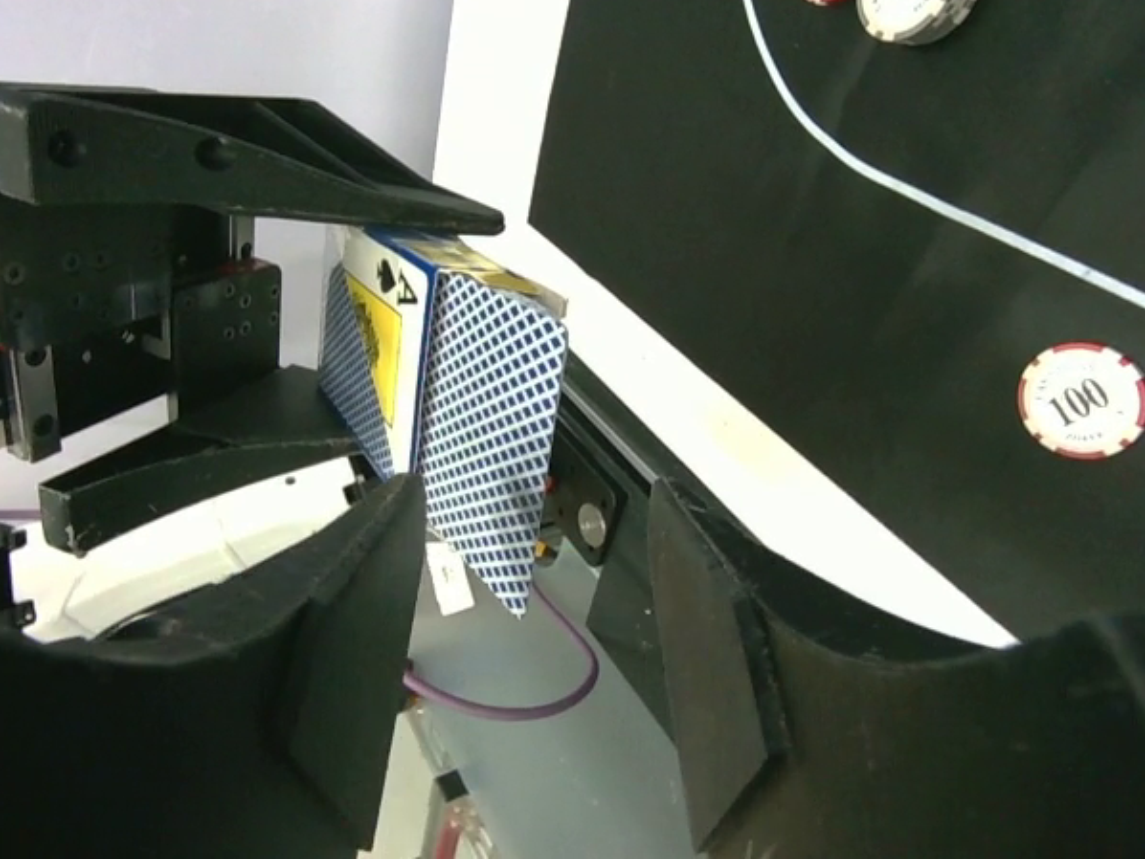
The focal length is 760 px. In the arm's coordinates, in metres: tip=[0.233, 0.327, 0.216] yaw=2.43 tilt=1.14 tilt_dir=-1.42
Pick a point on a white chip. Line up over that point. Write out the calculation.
White chip: at (1084, 398)
Spot straight below the gripper: (1063, 379)
Error right in the image ≈ 0.007 m
Error up in the image ≈ -0.005 m
Image right, in the arm's axes = (cos(yaw), sin(yaw)) = (cos(2.43), sin(2.43)) = (-0.757, 0.653)
Image up, in the arm's axes = (-sin(yaw), cos(yaw)) = (-0.653, -0.757)
Move = error right × image right + error up × image up = 0.007 × (-0.757, 0.653) + (-0.005) × (-0.653, -0.757) = (-0.002, 0.008) m
Goal = tip + move = (0.233, 0.327) + (-0.002, 0.008) = (0.231, 0.335) m
Length of the move = √((-0.002)² + 0.008²) = 0.008 m
Lined up before the move (within 0.02 m)? 0.008 < 0.02, so yes
